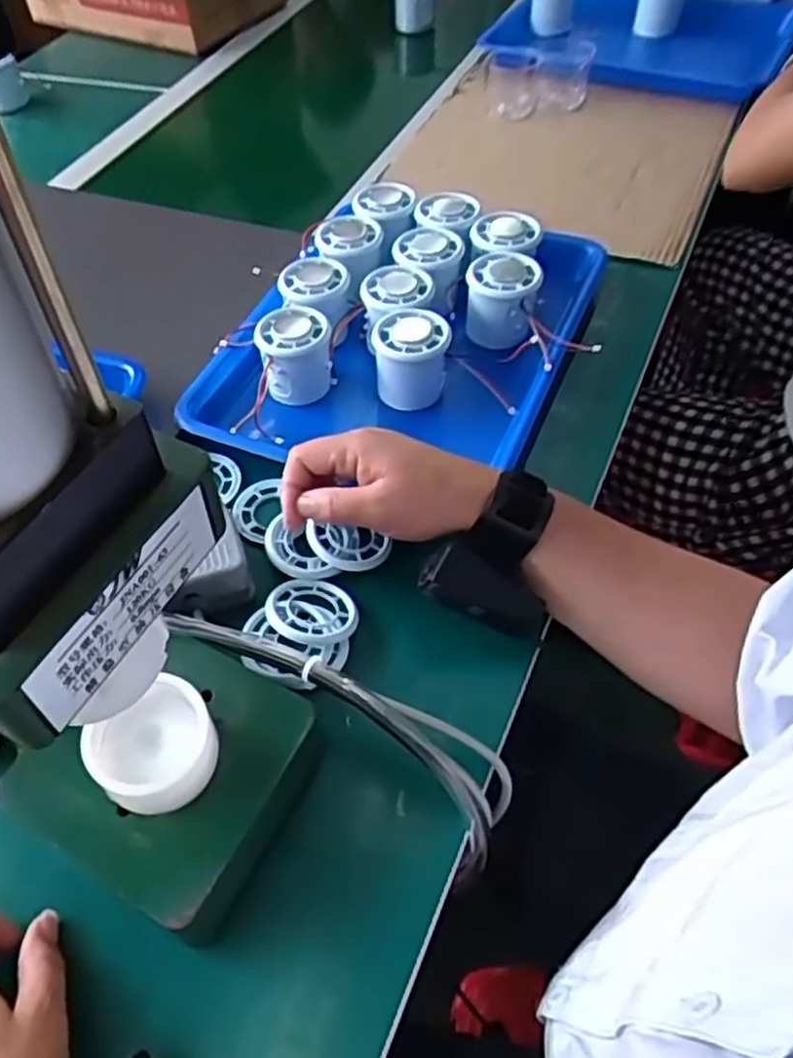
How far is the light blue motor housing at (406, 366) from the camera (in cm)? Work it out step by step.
Edge pixels: (411, 309), (411, 412)
Actual span ≈ 7.8 cm
Apparent span = 412 - 309 = 103 px
Focal length ≈ 750 px
Depth = focal length × actual span / apparent span = 750 × 7.8 / 103 = 56.8 cm
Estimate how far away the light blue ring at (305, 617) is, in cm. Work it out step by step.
Edge pixels: (264, 613), (358, 613)
Actual span ≈ 5.8 cm
Apparent span = 358 - 264 = 94 px
Depth = focal length × actual span / apparent span = 750 × 5.8 / 94 = 46.3 cm
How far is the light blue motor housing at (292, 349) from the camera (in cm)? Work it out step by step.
Edge pixels: (292, 305), (292, 406)
Actual span ≈ 7.9 cm
Apparent span = 406 - 305 = 101 px
Depth = focal length × actual span / apparent span = 750 × 7.9 / 101 = 58.7 cm
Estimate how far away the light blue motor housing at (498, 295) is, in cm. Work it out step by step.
Edge pixels: (503, 251), (503, 351)
Actual span ≈ 7.9 cm
Apparent span = 351 - 251 = 100 px
Depth = focal length × actual span / apparent span = 750 × 7.9 / 100 = 59.2 cm
